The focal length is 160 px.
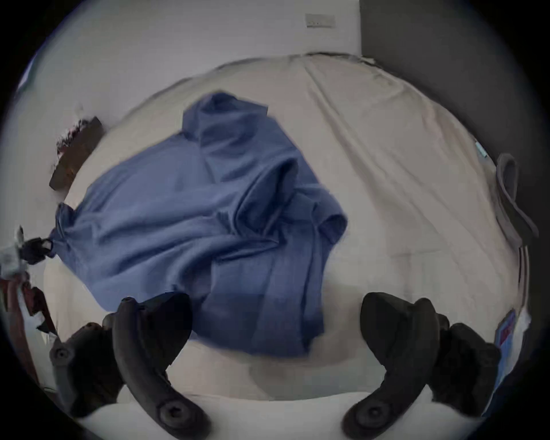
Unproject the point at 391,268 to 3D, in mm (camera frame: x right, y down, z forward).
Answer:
(89, 37, 101)

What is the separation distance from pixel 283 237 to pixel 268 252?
2.2 cm

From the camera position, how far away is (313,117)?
0.197 m

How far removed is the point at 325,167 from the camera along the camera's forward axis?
15.1 centimetres

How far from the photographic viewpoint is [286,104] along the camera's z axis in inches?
8.75

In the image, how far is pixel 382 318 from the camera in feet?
0.293

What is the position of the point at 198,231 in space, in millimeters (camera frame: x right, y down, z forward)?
(-83, 12, 166)

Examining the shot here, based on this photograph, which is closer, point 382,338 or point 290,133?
point 382,338

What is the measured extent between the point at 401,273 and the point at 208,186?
0.217 meters

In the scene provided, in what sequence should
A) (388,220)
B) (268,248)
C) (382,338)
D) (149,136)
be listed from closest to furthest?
1. (382,338)
2. (388,220)
3. (268,248)
4. (149,136)

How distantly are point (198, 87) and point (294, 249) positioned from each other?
0.563 m

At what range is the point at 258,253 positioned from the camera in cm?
15.8

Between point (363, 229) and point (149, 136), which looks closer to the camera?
point (363, 229)

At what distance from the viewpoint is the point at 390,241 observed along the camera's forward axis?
0.110 meters

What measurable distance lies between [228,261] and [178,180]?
0.140m

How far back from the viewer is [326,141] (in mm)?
169

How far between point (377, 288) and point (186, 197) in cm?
21.9

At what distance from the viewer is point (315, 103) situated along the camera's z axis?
21.8 cm

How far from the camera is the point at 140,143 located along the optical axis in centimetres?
24.5

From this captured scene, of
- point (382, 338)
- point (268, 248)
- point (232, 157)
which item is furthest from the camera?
point (232, 157)

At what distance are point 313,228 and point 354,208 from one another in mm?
52

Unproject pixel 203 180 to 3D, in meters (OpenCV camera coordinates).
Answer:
(-0.091, -0.052, 0.194)

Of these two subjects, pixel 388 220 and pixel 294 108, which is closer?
pixel 388 220
